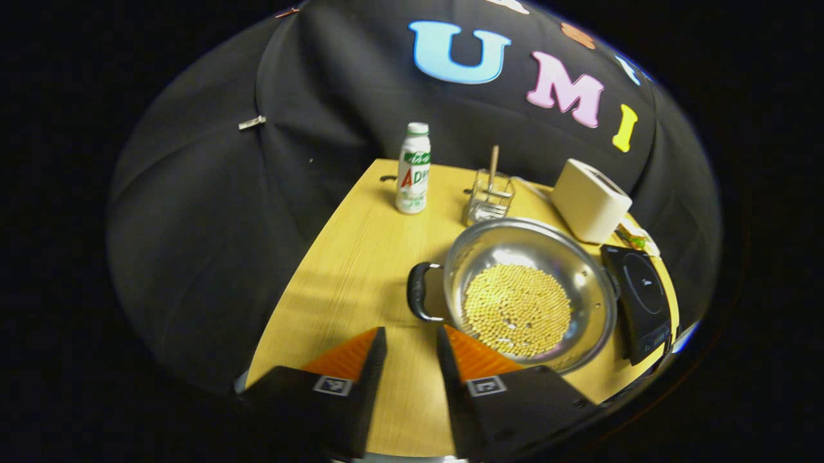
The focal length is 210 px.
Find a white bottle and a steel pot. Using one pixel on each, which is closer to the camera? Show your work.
White bottle: at (413, 168), depth ≈ 34.8 cm
Steel pot: at (582, 270), depth ≈ 26.8 cm
Depths: 26.8 < 34.8
Closer to the camera: steel pot
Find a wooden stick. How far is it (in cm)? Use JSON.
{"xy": [494, 166], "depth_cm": 40.9}
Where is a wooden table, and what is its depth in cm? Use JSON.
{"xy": [347, 270], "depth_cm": 29.5}
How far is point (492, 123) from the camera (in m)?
0.600
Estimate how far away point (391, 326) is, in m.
0.237
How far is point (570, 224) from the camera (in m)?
0.452
